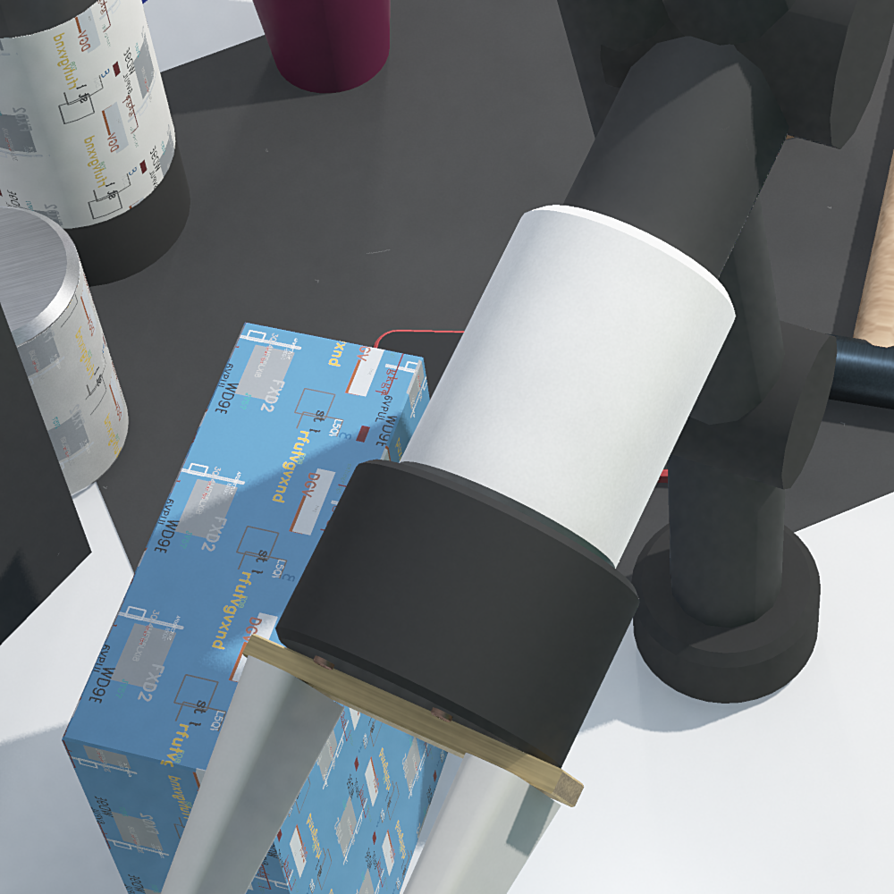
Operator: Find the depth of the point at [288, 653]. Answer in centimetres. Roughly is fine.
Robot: 61
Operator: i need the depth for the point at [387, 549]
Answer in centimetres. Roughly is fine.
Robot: 57
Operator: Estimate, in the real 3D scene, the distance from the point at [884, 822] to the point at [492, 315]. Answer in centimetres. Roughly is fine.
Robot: 41
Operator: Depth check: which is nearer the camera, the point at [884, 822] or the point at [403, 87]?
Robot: point at [884, 822]
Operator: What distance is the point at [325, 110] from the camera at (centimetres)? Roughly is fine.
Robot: 117
